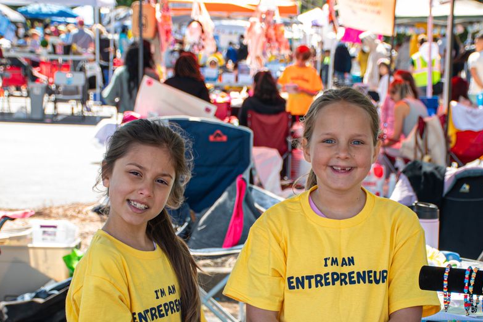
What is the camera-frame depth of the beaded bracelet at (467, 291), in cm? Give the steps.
Opposite edges: (468, 267), (467, 315)
True span parallel to the image plane: about 9.5 cm
Apparent span = sqrt((468 - 467)^2 + (315 - 267)^2) = 48 px
Focal length: about 770 px
Distance = focal length * true span / apparent span = 770 * 9.5 / 48 = 152.4 cm
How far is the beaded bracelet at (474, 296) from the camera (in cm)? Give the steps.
Opposite edges: (476, 267), (474, 313)
True span parallel to the image plane: about 9.3 cm
Apparent span = sqrt((476 - 474)^2 + (313 - 267)^2) = 46 px
Distance = focal length * true span / apparent span = 770 * 9.3 / 46 = 155.7 cm
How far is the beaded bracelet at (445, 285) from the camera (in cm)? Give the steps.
Opposite edges: (447, 264), (446, 311)
True span parallel to the image plane: about 9.4 cm
Apparent span = sqrt((447 - 446)^2 + (311 - 264)^2) = 47 px
Distance = focal length * true span / apparent span = 770 * 9.4 / 47 = 154.0 cm
